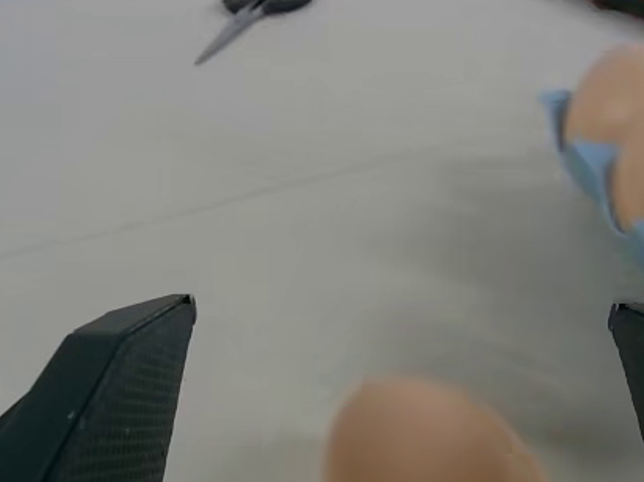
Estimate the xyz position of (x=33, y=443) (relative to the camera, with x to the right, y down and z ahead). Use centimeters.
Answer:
(-2.8, 2.0, 6.0)

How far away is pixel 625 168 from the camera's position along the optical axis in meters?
0.166

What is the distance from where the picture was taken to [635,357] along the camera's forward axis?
3.59 inches

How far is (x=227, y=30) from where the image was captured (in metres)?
0.418

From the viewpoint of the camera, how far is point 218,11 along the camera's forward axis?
475 millimetres

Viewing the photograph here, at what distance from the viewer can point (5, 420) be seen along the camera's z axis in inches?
2.53

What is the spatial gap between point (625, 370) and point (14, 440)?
86mm

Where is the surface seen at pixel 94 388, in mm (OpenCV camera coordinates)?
(-24, 16, 66)

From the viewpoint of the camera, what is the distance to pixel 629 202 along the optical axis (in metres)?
0.164

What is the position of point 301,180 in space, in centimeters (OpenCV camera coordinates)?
(-0.8, -2.5, 26.1)

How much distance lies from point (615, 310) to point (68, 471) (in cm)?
8.7

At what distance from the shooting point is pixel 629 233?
16.4cm

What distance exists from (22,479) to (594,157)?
0.560ft

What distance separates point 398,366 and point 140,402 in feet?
0.329

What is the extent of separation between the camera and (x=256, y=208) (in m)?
0.247

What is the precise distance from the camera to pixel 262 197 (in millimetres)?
253
